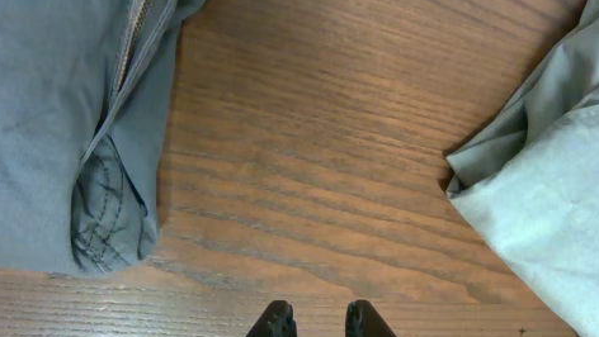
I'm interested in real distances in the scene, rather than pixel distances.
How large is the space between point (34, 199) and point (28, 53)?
0.174 ft

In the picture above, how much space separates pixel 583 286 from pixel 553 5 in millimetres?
208

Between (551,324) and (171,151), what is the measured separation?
0.280 m

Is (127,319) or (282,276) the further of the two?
(282,276)

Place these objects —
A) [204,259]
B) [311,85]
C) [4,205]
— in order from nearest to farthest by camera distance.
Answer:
[4,205] < [204,259] < [311,85]

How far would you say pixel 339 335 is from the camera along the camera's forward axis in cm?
23.9

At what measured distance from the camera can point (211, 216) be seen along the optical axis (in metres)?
0.226

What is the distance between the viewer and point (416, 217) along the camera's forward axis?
25.8cm

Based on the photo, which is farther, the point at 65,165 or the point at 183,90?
the point at 183,90

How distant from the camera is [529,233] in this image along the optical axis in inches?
9.50

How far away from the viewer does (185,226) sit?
222 mm

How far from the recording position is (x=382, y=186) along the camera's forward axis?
0.833ft

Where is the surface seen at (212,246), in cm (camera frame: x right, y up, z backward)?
(-4.7, -4.2, -22.5)

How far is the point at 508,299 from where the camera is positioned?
27.1 centimetres

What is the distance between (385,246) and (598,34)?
200 millimetres

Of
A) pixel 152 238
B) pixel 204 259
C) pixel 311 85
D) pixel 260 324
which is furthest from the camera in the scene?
pixel 311 85

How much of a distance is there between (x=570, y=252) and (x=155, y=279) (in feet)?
0.788

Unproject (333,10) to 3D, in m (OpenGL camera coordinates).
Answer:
(0.021, 0.098, -0.255)

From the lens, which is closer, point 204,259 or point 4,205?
point 4,205

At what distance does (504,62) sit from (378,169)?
0.128m

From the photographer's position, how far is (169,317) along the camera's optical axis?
0.216m

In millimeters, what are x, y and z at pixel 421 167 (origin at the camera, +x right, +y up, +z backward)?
(79, 0, -262)

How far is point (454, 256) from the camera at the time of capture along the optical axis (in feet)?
0.863
